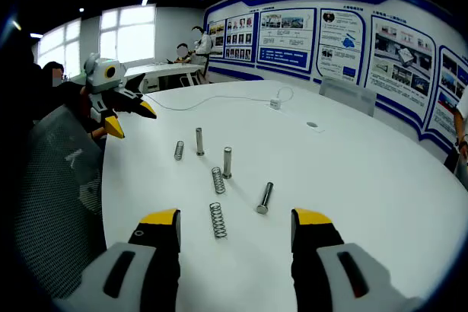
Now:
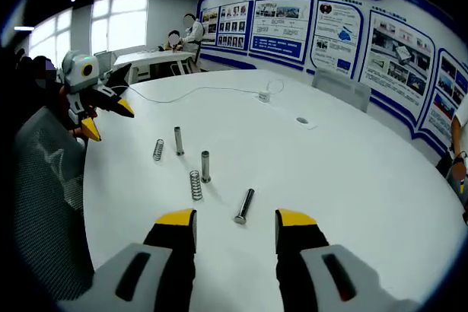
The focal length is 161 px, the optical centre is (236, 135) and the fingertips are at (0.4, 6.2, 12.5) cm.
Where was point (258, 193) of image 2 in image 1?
[276, 187]
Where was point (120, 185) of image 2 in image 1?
[141, 182]
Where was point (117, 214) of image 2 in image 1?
[138, 209]
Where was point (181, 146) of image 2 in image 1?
[201, 147]
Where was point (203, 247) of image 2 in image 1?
[227, 236]
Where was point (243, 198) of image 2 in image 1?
[263, 191]
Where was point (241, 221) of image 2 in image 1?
[263, 210]
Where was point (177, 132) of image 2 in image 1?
[199, 133]
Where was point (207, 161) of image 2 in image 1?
[229, 156]
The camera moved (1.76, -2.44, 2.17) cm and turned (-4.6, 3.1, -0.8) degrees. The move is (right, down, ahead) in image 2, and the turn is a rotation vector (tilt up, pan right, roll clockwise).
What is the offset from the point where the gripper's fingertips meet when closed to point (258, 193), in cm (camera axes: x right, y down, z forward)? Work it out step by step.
Same point in image 1: (276, 187)
Lens distortion: small
Corrected for the turn = (276, 187) rotated by (4.6, -3.1, 0.8) degrees = (265, 173)
Parallax in y = 173 - 193 = -20 px
Pixels from centre = 173 - 135 = 38 px
Depth = (focal length · move down - pixels from centre · move ahead) / parallax = (161 · (-2.44) - 38 · 2.17) / (-20) = (-392.84 - 82.46) / (-20) = -475.3 / (-20) = 23.8 cm
Right of the camera ≈ 3.4 cm
Down from the camera ≈ 9.0 cm
From the fingertips = (right, down, depth) - fingertips = (3.4, 9.0, 23.8) - (0.4, 6.2, 12.5) = (3.0, 2.8, 11.3) cm
If I closed now, would that point be between the fingertips? no
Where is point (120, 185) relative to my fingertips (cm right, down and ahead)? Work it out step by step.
Same point in image 1: (141, 182)
Lens distortion: too large to triangulate
Estimated depth ≈ 21.2 cm
Right of the camera ≈ -19.7 cm
Down from the camera ≈ 8.4 cm
From the fingertips = (right, down, depth) - fingertips = (-19.7, 8.4, 21.2) - (0.4, 6.2, 12.5) = (-20.1, 2.2, 8.7) cm
If I closed now, would that point be between the fingertips? no
